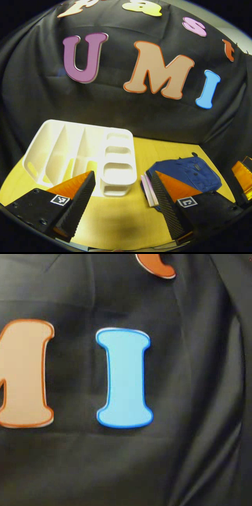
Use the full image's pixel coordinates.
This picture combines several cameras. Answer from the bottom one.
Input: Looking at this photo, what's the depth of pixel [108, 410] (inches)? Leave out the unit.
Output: 26
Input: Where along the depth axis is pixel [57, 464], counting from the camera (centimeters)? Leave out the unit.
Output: 60
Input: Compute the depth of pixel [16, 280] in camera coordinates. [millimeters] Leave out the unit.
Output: 576
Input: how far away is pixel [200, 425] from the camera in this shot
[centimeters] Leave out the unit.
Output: 79
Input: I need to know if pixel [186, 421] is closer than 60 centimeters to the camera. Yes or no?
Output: no
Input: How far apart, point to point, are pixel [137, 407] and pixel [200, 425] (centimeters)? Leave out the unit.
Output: 25
